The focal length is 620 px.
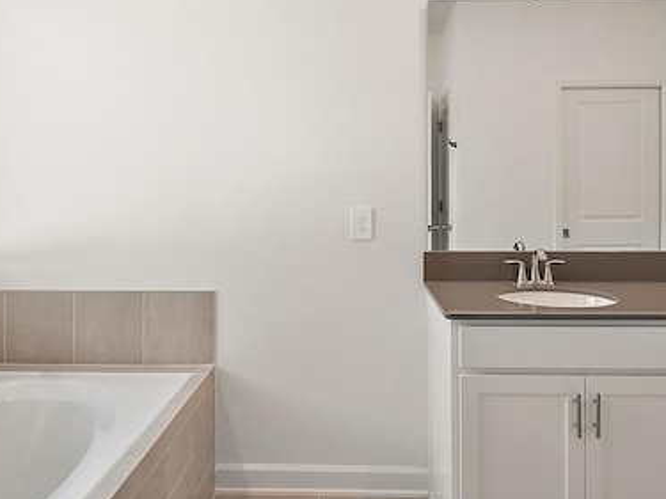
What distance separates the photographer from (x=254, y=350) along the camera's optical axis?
2.42 meters

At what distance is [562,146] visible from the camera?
2270mm

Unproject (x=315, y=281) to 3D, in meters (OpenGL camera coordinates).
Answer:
(-0.07, -0.12, -2.39)

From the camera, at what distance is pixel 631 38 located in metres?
2.24

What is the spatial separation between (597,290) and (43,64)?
2217 mm

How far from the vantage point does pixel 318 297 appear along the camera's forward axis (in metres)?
2.40

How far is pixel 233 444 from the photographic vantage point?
2.46m

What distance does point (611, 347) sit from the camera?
181 centimetres

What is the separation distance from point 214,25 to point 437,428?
1680 mm

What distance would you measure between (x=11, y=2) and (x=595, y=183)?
2.32 metres

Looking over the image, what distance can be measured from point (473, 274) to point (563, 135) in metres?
0.62

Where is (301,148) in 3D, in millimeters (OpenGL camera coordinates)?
(-121, 388, -2339)

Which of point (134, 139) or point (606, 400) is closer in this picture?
point (606, 400)

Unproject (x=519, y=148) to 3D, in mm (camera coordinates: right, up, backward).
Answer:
(697, 380, -2283)

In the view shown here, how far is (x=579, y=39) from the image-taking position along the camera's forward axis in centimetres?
224

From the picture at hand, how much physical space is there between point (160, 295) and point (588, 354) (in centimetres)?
153

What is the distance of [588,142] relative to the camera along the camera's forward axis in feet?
7.42

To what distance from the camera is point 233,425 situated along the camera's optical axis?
2450 mm

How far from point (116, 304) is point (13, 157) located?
2.27ft

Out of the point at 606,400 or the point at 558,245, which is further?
the point at 558,245

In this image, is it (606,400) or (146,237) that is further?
(146,237)
